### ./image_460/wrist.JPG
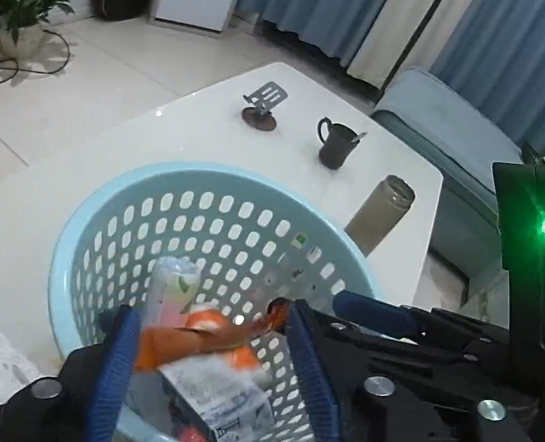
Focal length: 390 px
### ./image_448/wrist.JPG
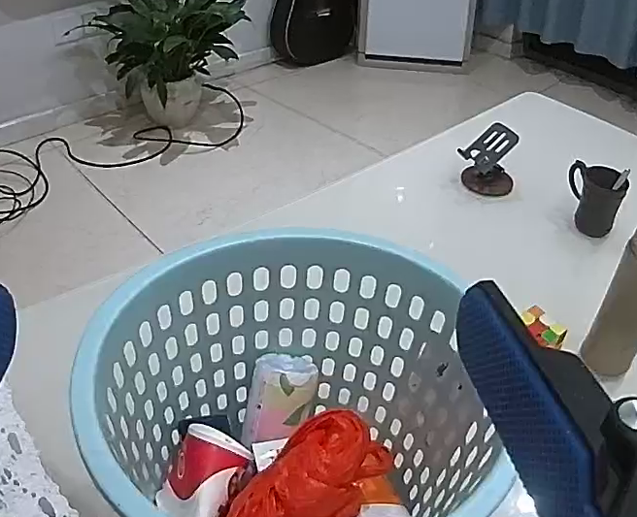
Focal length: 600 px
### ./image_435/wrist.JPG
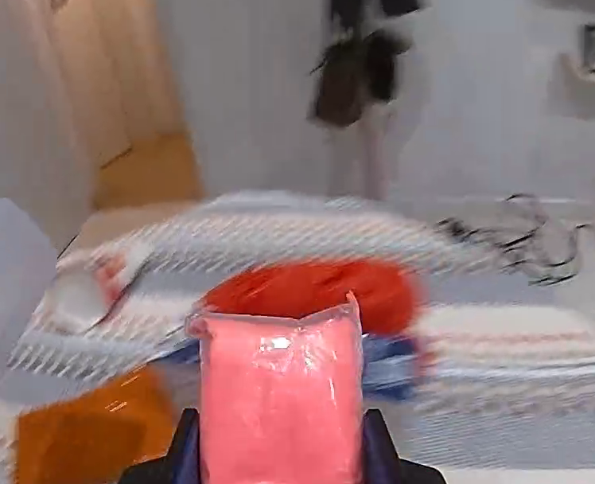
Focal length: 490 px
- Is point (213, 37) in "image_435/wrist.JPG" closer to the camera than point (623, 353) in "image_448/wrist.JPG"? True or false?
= False
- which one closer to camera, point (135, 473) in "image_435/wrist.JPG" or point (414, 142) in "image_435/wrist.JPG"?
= point (135, 473) in "image_435/wrist.JPG"
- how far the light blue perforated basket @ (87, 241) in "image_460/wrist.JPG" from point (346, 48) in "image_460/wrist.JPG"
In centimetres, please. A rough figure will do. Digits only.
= 243
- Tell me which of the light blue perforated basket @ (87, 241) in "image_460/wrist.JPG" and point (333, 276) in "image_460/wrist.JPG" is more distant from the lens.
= point (333, 276) in "image_460/wrist.JPG"
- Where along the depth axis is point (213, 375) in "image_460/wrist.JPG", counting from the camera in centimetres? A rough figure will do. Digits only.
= 30
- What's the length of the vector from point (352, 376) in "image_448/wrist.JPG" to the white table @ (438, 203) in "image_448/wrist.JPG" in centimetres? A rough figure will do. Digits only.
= 51
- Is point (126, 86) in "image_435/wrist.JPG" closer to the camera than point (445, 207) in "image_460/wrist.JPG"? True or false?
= False
